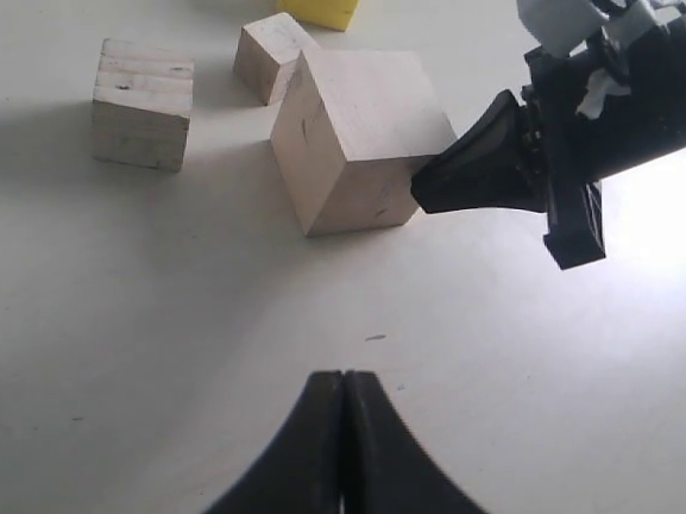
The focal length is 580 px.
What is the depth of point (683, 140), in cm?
26.1
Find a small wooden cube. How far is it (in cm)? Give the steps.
Location: (143, 92)
Opposite edges: (132, 165), (151, 48)
Span in the image = √((151 - 132)² + (165 - 48)²) = 119 px
Physical span ≈ 6.8 cm
Distance from the camera = focal length × physical span / span in the image = 580 × 6.8 / 119 = 33.1 cm
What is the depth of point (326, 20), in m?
0.47
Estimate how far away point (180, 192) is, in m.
0.36
